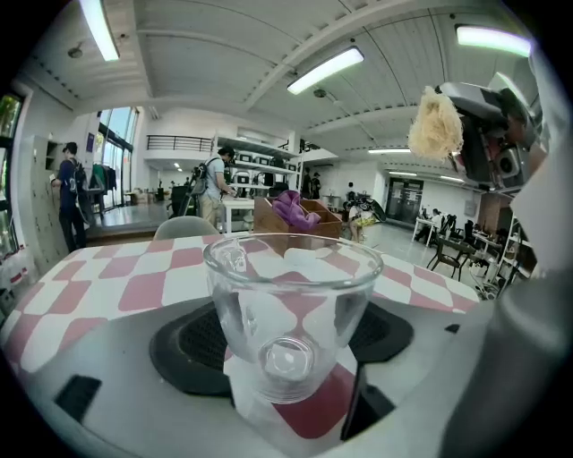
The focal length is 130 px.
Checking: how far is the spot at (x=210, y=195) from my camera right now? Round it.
About 1.6 m.

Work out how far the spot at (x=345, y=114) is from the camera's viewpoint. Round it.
I'd say 2.4 m.

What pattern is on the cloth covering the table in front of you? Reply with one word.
Checkered

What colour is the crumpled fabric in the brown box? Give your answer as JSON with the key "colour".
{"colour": "purple"}

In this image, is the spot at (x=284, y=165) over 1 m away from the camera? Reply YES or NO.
YES

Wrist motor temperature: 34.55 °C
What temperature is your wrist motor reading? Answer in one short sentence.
My wrist motor is reading 34.55 °C.

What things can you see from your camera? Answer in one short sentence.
I can see a clear cup, a tablecloth, a brown box with purple cloth, a chair, shelves, ceiling lights and several people.

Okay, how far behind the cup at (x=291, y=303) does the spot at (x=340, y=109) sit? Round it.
The spot at (x=340, y=109) is 2.2 m farther back.

